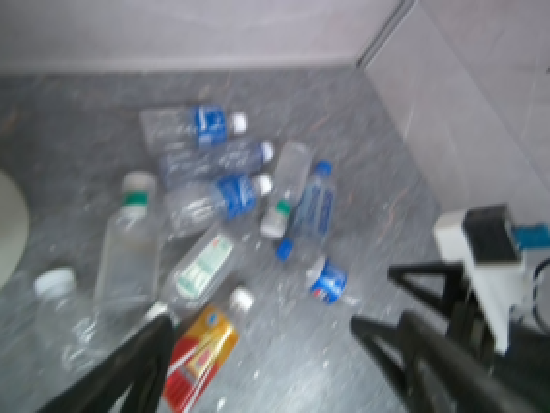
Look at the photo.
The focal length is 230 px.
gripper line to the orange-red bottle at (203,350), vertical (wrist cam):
Down: 178 mm.
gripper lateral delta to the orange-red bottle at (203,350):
Left: 94 mm.
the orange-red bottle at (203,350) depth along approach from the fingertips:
102 mm.
